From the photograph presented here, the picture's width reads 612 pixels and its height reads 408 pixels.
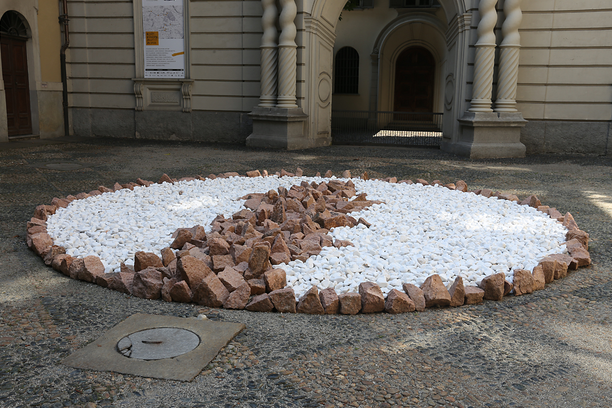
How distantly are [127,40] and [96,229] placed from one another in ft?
36.4

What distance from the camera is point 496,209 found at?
502 cm

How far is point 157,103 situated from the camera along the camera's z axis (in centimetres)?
1395

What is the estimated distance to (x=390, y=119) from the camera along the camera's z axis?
24.3 meters

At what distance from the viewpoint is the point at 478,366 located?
2313 mm

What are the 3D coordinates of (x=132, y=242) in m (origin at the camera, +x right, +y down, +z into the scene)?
(-1.28, 0.28, 3.86)

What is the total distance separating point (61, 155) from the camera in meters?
10.1

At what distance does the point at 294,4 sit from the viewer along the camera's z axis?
39.3 ft

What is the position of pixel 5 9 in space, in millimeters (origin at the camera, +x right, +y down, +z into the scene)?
(-7079, -4571, 12364)

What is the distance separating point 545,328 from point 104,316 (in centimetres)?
231

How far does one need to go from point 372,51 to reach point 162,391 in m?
22.3

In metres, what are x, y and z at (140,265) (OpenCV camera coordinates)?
(-1.03, 0.38, 3.26)

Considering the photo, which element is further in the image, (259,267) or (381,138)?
(381,138)

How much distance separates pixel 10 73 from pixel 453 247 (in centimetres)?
1296

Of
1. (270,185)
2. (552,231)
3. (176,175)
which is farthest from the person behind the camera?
(176,175)

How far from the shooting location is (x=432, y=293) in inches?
118

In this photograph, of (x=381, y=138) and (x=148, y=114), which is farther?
(x=381, y=138)

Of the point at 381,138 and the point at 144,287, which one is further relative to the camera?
the point at 381,138

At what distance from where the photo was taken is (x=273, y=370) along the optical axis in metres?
2.23

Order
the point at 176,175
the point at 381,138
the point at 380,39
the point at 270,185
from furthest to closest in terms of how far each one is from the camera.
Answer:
the point at 380,39, the point at 381,138, the point at 176,175, the point at 270,185

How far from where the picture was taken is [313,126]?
12.9m

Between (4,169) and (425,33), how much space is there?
19.5 m

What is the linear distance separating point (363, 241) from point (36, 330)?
2.18 meters
